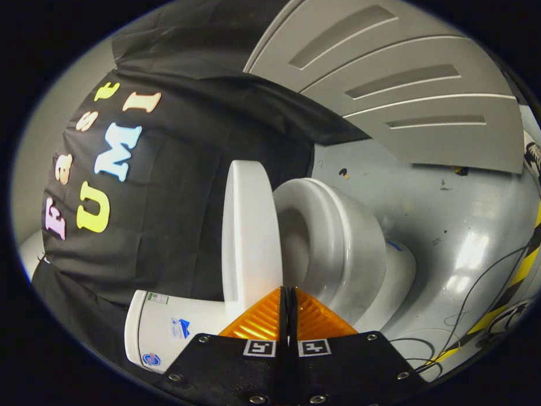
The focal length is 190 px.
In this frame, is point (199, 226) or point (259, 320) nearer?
point (259, 320)

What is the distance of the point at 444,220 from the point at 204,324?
0.789m

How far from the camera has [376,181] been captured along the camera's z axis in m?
0.666

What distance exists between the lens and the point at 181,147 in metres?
1.014

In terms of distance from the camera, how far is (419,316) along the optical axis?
0.325 m

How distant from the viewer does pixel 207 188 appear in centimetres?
109.4

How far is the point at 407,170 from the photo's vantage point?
533 millimetres

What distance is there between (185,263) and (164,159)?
74.1cm

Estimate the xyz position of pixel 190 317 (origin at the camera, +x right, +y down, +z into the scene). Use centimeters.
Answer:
(-24.4, 37.4, 40.5)

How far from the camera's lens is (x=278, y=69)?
10.20 inches

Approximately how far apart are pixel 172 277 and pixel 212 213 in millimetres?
552

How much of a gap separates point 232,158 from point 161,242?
743 mm

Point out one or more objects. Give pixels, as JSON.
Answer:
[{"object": "yellow-black tape strip", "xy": [524, 266]}]

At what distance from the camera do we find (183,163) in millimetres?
1028

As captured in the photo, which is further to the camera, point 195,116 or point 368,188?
point 195,116

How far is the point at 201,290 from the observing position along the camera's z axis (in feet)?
3.457

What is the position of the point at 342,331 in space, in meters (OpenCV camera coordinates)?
(0.037, 0.082, 0.074)

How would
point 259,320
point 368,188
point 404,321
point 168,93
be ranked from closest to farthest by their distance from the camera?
point 259,320 < point 404,321 < point 368,188 < point 168,93
